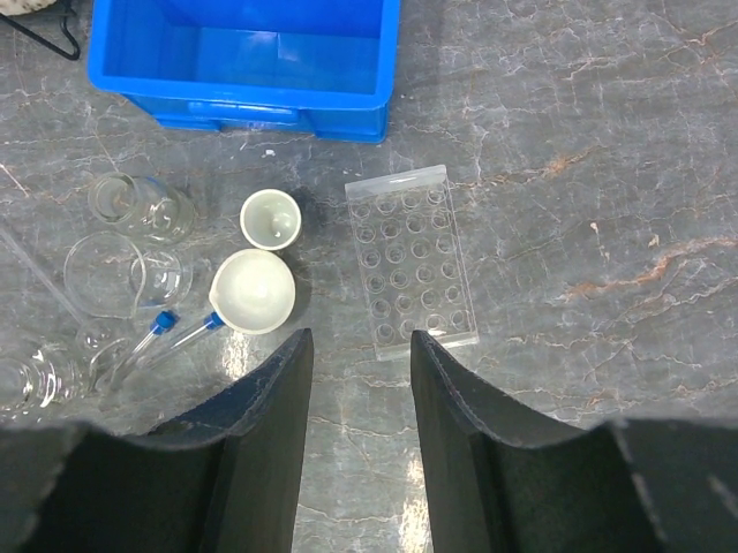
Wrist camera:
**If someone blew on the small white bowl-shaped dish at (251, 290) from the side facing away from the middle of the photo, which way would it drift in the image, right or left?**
right

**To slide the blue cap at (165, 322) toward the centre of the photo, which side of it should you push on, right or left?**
left

